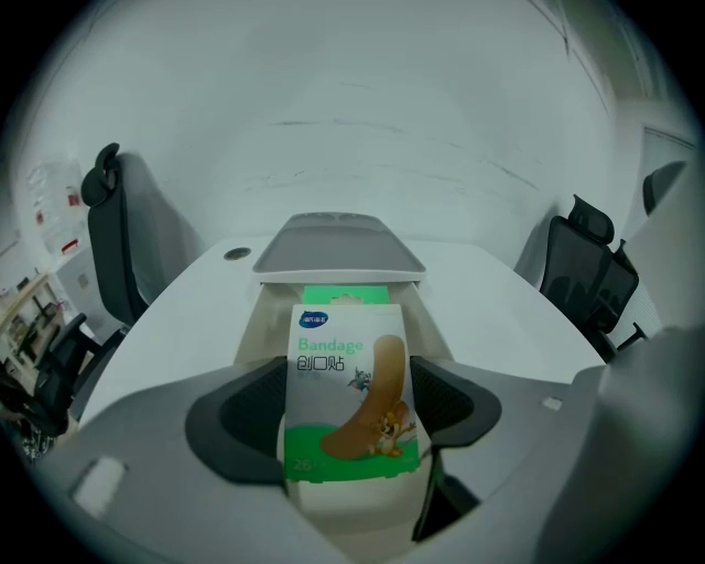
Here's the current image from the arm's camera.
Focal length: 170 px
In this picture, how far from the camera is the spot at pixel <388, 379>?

3.2 inches.

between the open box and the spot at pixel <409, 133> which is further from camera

The spot at pixel <409, 133>.

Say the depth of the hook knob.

I can't find the hook knob in this picture.

